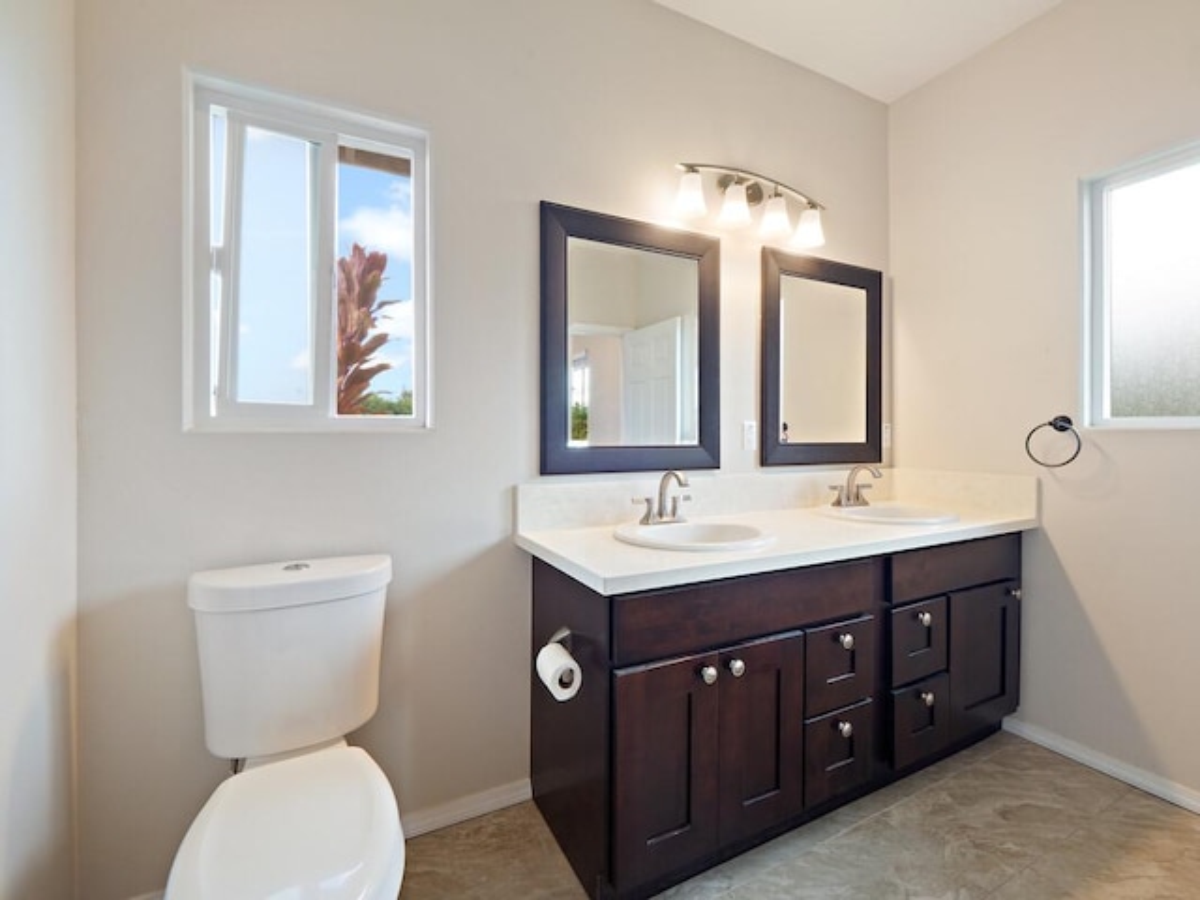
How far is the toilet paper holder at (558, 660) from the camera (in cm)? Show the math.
Edge pixels: (552, 636), (570, 700)
Actual span ≈ 15.3 cm
Span in the image = √((570 - 552)² + (700 - 636)²) = 66 px
Focal length ≈ 560 px
Depth = focal length · actual span / span in the image = 560 · 15.3 / 66 = 129.8 cm
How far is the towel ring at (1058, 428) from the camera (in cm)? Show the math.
Edge pixels: (1023, 442), (1082, 442)
Actual span ≈ 20.3 cm
Span in the image = 1082 - 1023 = 59 px
Depth = focal length · actual span / span in the image = 560 · 20.3 / 59 = 192.7 cm
